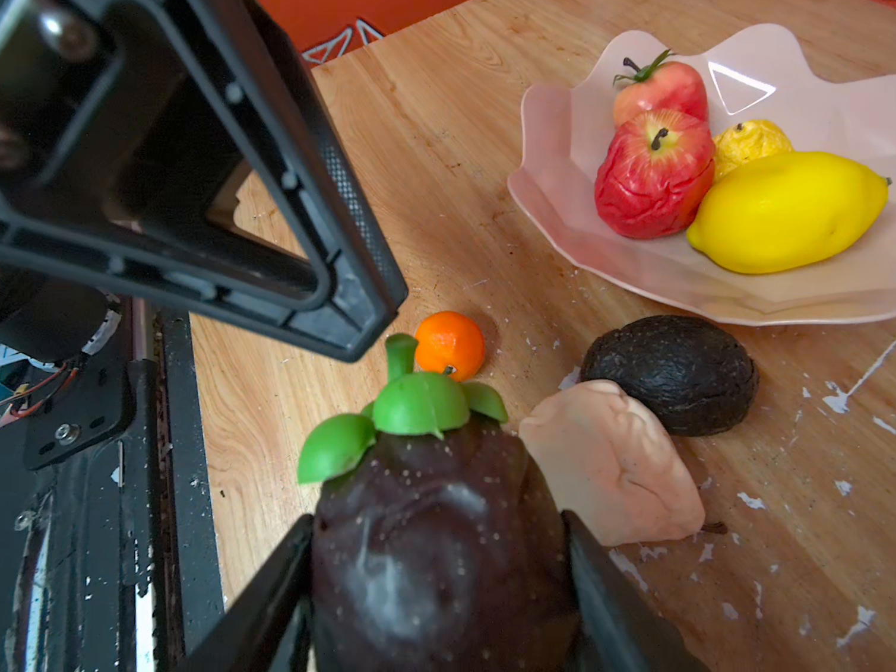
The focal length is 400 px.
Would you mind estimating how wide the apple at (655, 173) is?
about 6.3 centimetres
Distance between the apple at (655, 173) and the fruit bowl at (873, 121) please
about 15.8 centimetres
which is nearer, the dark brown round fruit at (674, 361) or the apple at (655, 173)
the dark brown round fruit
